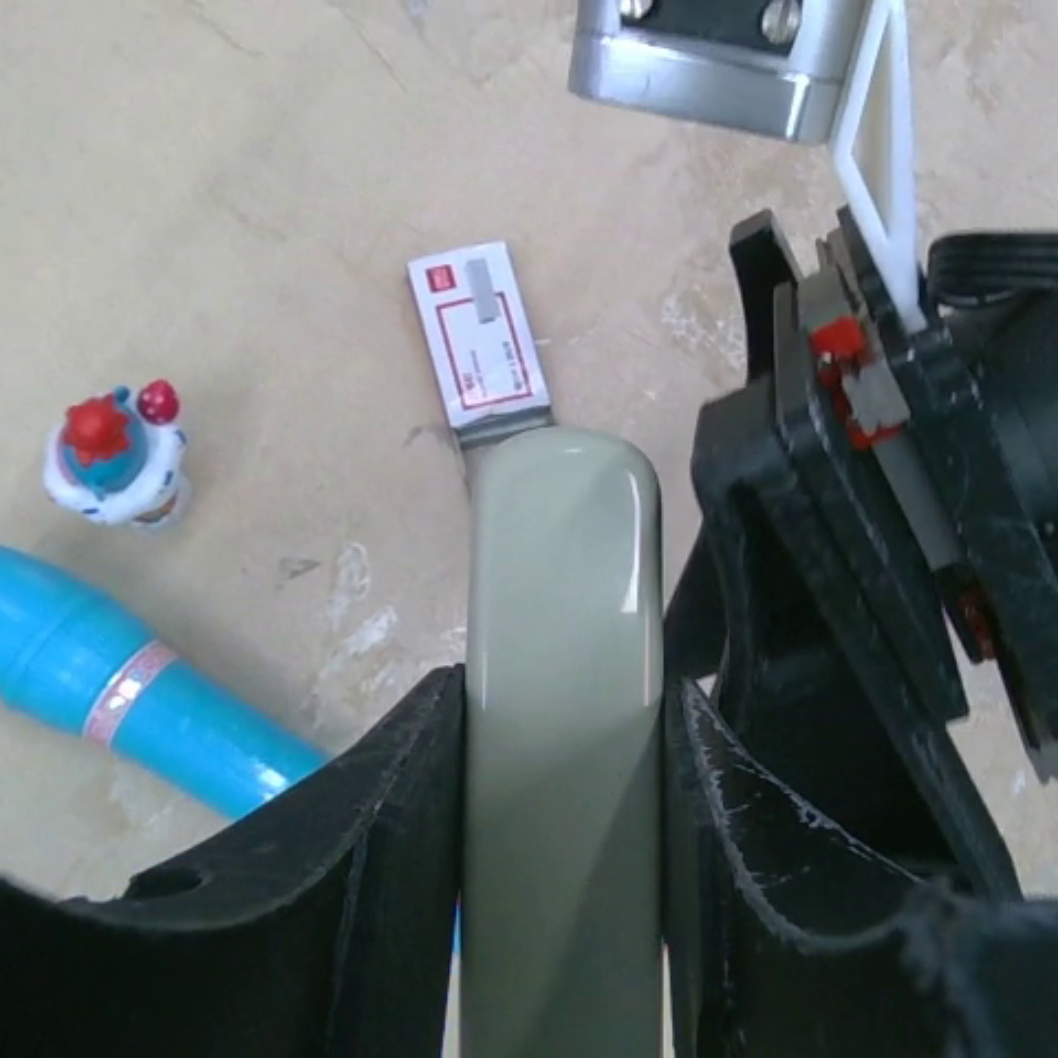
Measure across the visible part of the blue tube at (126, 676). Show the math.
True size ≈ 3.5 cm
Endpoints: (87, 736), (153, 637)
Size in the image = sqrt((153 - 87)^2 + (736 - 637)^2) = 119 px
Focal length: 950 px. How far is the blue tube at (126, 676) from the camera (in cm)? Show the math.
Depth = focal length * true size / size in the image = 950 * 3.5 / 119 = 27.9 cm
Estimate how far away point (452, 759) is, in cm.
12.6
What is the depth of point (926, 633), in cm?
12.3
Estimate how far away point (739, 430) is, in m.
0.116
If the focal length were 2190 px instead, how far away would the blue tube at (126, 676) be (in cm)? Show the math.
Depth = focal length * true size / size in the image = 2190 * 3.5 / 119 = 64.4 cm
